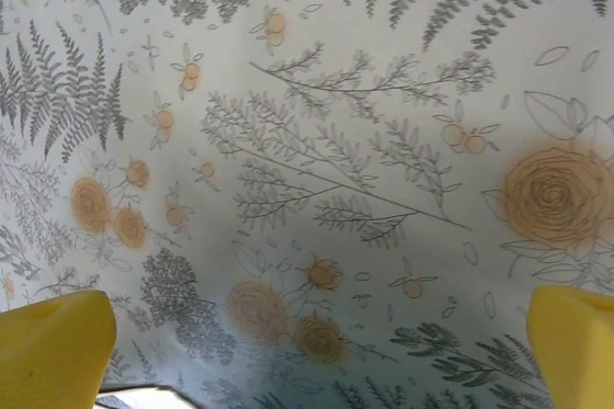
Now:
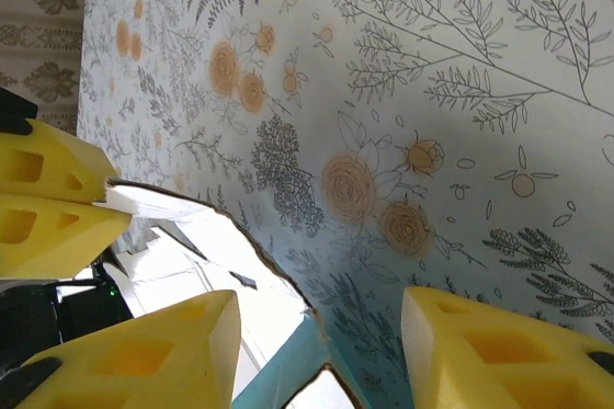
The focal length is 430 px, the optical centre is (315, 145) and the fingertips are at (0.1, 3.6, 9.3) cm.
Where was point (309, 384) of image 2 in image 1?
out of view
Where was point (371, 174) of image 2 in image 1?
[277, 296]
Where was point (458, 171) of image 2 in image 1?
[358, 283]
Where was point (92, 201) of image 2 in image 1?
out of view
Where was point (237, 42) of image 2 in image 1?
[103, 177]
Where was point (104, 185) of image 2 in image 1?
out of view
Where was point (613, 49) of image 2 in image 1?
[456, 179]
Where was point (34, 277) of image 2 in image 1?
out of view
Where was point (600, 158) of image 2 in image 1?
[464, 260]
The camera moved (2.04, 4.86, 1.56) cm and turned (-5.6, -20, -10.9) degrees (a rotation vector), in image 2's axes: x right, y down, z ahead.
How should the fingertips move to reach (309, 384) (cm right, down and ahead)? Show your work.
Same point in image 1: out of view, so can't triangulate
Depth by eye ≈ 8.0 cm
Right of the camera = (x - centre x) × depth / focal length = (309 - 315) × 8.0 / 430 = -0.1 cm
Down from the camera = (y - centre y) × depth / focal length = (384 - 145) × 8.0 / 430 = 4.4 cm
From the fingertips = (right, down, depth) - fingertips = (-0.1, 4.4, 8.0) - (0.1, 3.6, 9.3) = (-0.2, 0.8, -1.3) cm
Would closing now pinch that exact spot? yes
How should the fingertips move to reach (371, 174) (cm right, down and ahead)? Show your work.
Same point in image 1: (277, 296)
Lens distortion: small
Without the rotation = (277, 296) rotated by (5.6, 20, 10.9) degrees = (404, 257)
Shift in y = 257 - 174 = 83 px
Pixels from centre = 257 - 145 = 112 px
Depth = (focal length × move down - pixels from centre × move ahead) / shift = (430 × 4.86 - 112 × 1.56) / 83 = (2089.8 - 174.72) / 83 = 1915.08 / 83 = 23.1 cm
Right of the camera = (x - centre x) × depth / focal length = (371 - 315) × 23.1 / 430 = 3.0 cm
Down from the camera = (y - centre y) × depth / focal length = (174 - 145) × 23.1 / 430 = 1.6 cm
From the fingertips = (right, down, depth) - fingertips = (3.0, 1.6, 23.1) - (0.1, 3.6, 9.3) = (2.9, -2.0, 13.8) cm
Would closing now pinch that exact spot? no
